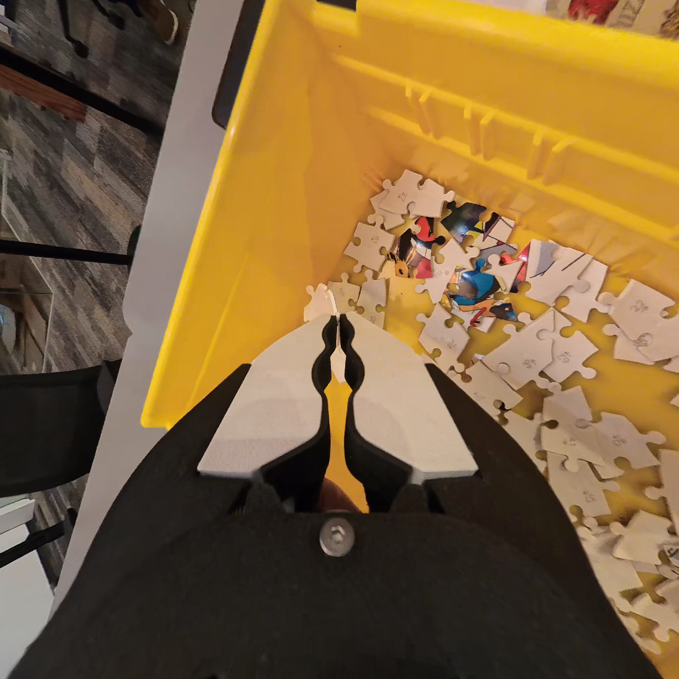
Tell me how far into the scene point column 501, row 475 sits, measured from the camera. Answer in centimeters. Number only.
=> 6.2
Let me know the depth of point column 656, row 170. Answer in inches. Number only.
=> 2.8
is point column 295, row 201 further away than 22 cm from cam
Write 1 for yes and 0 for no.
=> 0
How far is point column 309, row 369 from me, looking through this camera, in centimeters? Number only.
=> 9.2
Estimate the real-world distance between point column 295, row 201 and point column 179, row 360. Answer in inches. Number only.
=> 4.0
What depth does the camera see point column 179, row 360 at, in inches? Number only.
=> 5.9
